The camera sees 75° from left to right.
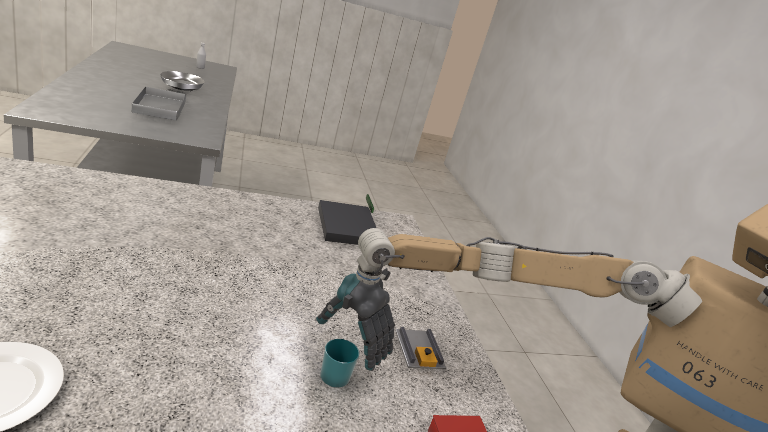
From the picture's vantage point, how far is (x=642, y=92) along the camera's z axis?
323.8cm

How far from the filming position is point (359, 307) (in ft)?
3.903

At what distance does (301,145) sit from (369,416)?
4.430 metres

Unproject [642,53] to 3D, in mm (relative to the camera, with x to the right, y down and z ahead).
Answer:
(1688, -1061, 3282)

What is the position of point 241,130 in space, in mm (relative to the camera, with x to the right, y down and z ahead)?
(-1492, -895, 5261)

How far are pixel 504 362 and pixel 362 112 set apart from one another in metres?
3.291

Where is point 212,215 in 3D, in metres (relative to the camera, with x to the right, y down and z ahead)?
(-0.647, -0.002, 1.896)

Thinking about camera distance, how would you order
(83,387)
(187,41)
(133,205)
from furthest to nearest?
(187,41) > (133,205) > (83,387)

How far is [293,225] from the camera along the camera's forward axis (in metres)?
1.989

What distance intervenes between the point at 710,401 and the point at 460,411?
1.901ft

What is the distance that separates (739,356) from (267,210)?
1.602m

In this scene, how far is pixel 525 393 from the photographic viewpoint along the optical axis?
2804 mm

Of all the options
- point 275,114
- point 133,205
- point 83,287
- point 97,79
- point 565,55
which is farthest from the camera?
point 275,114

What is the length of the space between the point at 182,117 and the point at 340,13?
2.730 m

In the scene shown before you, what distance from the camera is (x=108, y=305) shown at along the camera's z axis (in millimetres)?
1344

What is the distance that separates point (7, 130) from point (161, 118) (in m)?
2.280

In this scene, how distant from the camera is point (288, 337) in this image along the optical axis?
4.640 feet

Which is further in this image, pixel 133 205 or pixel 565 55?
pixel 565 55

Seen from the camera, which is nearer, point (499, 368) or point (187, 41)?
point (499, 368)

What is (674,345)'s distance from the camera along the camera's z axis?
3.870 ft

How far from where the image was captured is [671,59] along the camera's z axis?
305.2 centimetres

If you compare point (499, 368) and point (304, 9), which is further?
point (304, 9)

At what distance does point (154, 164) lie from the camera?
3439 millimetres
